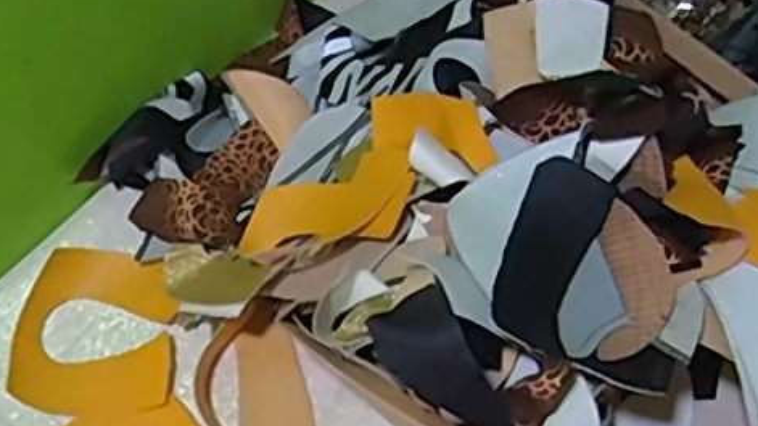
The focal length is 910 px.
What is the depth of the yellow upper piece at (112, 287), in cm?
64.3
